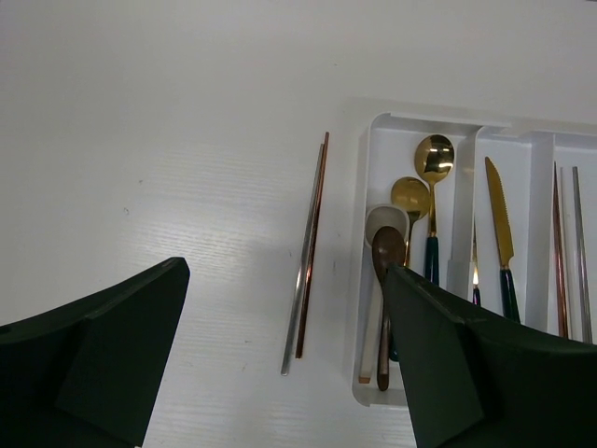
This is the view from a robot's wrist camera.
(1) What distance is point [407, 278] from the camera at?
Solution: approximately 4.8 in
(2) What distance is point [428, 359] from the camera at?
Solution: approximately 3.9 in
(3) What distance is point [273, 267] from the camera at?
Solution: approximately 14.5 in
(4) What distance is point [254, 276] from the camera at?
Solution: approximately 14.4 in
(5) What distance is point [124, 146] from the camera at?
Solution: approximately 14.5 in
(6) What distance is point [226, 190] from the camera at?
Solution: approximately 14.5 in
